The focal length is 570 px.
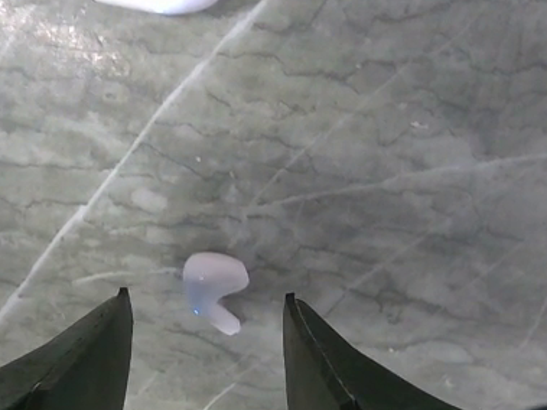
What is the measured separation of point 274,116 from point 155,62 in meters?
0.033

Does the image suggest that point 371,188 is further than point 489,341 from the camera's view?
No

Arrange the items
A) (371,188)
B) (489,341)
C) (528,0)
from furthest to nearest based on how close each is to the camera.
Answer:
(489,341)
(371,188)
(528,0)

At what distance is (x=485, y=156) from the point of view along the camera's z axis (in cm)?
15.0

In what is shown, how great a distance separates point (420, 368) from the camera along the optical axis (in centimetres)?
18.4

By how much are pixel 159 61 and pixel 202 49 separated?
11mm

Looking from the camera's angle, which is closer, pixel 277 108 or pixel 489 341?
pixel 277 108

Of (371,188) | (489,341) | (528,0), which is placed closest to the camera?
(528,0)

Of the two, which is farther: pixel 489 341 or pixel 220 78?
pixel 489 341

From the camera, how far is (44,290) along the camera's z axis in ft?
0.569

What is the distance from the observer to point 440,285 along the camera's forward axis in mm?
169

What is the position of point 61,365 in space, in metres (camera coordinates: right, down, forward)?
(-0.036, 0.027, 0.091)

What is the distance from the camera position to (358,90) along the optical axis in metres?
0.143

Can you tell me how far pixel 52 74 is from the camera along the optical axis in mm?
142

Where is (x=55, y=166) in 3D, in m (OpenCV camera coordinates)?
(-0.060, -0.011, 0.154)

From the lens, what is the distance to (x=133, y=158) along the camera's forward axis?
0.152 metres

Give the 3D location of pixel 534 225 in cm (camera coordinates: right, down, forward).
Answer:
(7.0, 0.6, 15.9)

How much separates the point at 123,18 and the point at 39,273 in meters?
0.083

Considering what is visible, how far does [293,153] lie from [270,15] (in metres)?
0.035

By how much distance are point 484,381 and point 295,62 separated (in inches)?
4.72

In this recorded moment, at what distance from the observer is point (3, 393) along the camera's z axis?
7.9 cm

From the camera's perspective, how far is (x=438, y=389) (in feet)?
0.616

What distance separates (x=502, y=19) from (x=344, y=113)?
0.040 metres
